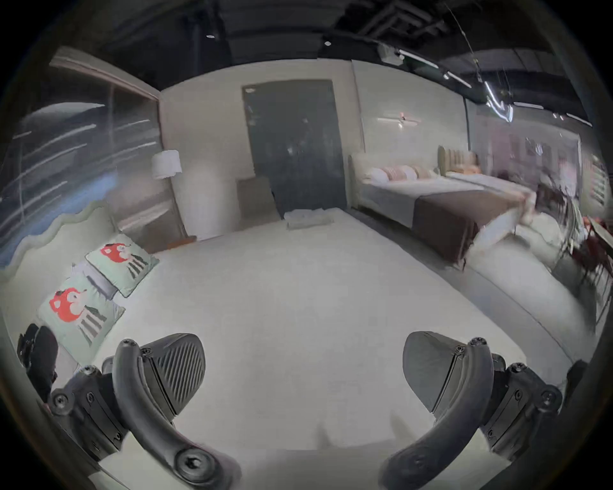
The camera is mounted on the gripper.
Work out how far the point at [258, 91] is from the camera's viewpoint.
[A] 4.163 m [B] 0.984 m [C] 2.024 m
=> [C] 2.024 m
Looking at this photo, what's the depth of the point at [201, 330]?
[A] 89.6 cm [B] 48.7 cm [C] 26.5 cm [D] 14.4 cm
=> [B] 48.7 cm
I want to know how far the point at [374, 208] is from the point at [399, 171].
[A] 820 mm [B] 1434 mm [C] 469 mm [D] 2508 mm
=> [A] 820 mm
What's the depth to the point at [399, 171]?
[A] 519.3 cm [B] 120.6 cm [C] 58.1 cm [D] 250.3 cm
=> [D] 250.3 cm
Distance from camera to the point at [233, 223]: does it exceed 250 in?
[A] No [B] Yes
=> [A] No
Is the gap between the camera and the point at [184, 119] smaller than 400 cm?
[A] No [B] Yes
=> [B] Yes
